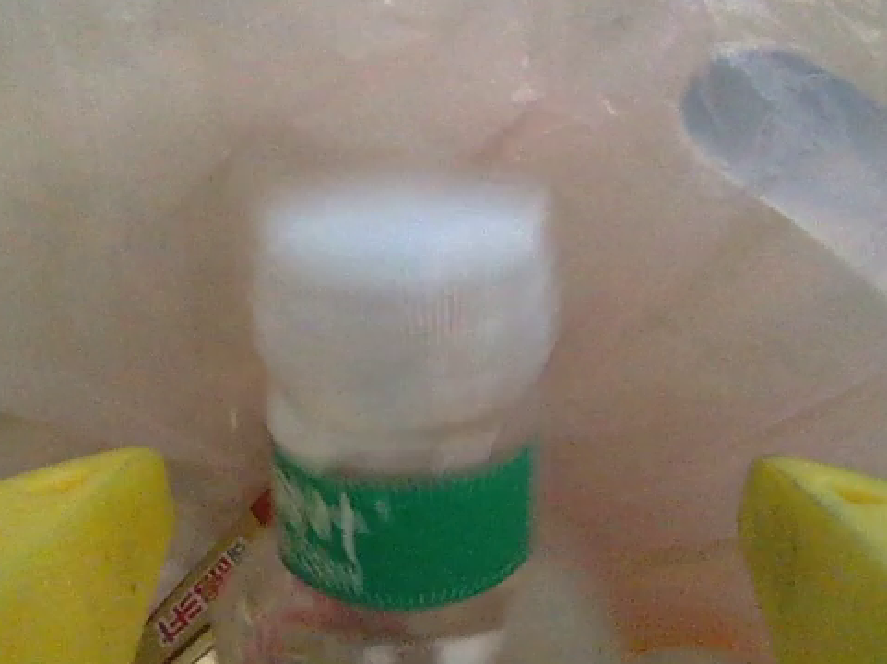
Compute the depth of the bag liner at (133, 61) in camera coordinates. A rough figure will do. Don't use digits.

One hundred sixteen millimetres

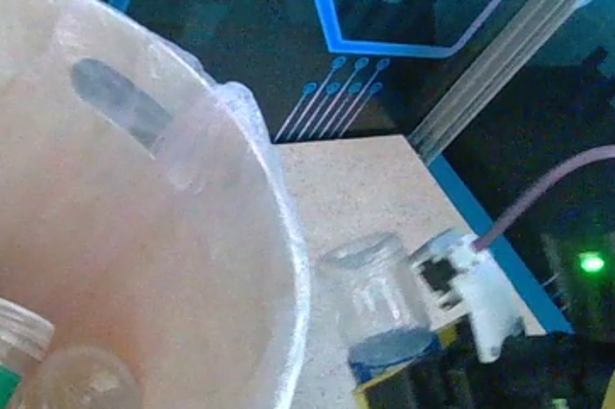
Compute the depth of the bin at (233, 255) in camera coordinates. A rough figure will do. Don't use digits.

Two hundred seventy-eight millimetres

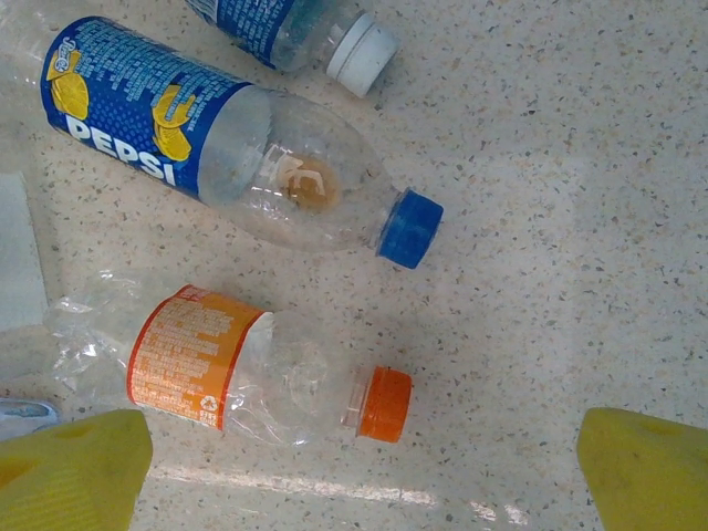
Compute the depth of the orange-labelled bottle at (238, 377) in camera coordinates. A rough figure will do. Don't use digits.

One hundred sixty-seven millimetres

